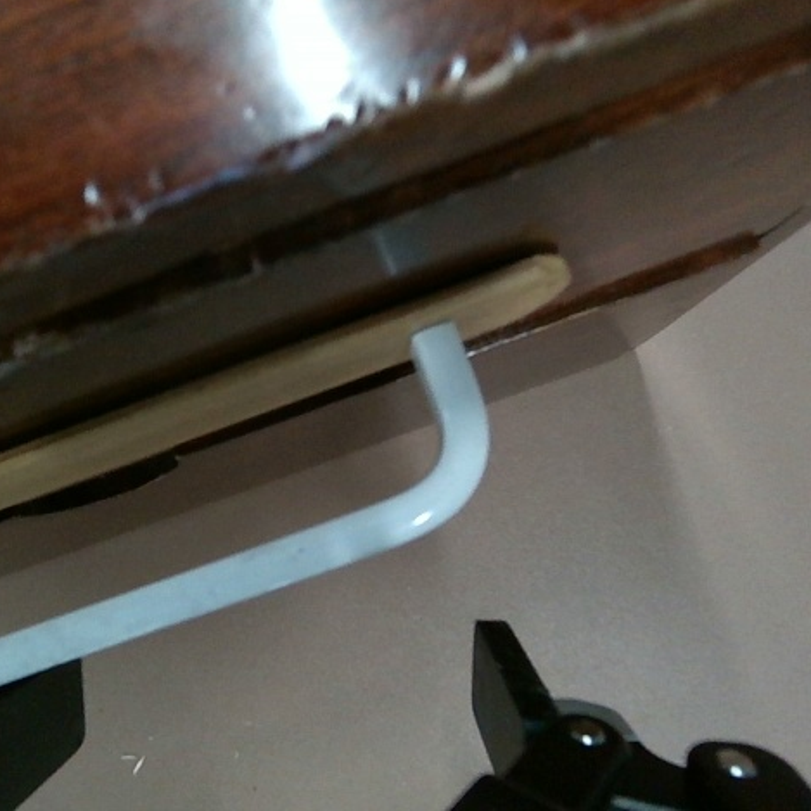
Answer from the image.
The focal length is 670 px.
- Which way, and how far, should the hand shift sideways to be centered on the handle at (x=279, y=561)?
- 0.4 cm to the right
